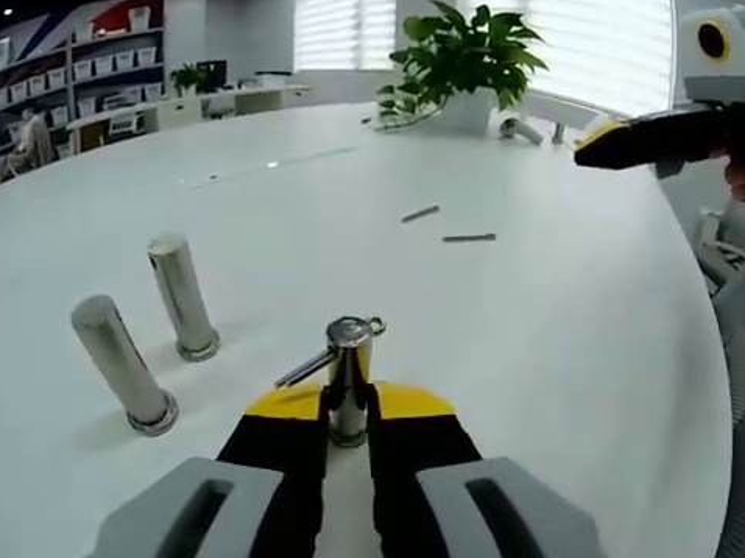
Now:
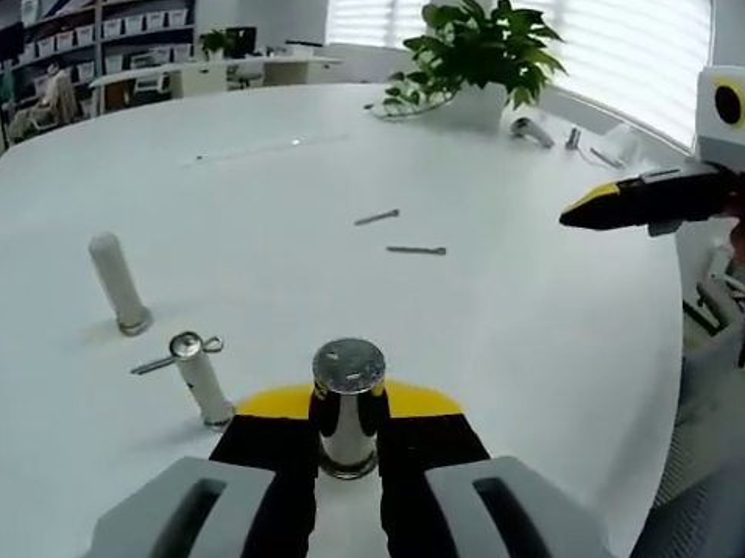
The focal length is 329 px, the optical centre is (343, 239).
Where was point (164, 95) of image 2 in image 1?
[141, 134]
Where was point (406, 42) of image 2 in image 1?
[391, 57]
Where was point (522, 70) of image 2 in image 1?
[505, 73]
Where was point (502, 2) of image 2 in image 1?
[480, 9]
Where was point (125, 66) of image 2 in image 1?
[98, 108]
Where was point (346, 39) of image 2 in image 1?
[315, 65]
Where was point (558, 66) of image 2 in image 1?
[540, 64]
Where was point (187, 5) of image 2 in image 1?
[155, 43]
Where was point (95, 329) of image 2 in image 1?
[144, 360]
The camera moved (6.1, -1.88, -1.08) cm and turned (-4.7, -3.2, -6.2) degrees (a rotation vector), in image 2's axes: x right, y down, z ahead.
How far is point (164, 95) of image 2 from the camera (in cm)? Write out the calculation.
In image 1: (141, 134)
Lens distortion: too large to triangulate
Estimated depth ≈ 355.2 cm
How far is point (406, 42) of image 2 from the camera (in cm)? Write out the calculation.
In image 1: (391, 57)
Lens distortion: too large to triangulate
Estimated depth ≈ 73.0 cm
